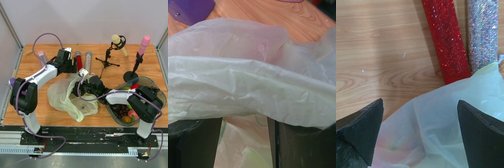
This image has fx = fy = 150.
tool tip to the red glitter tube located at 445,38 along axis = 9.1 cm
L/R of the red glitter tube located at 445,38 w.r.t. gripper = right
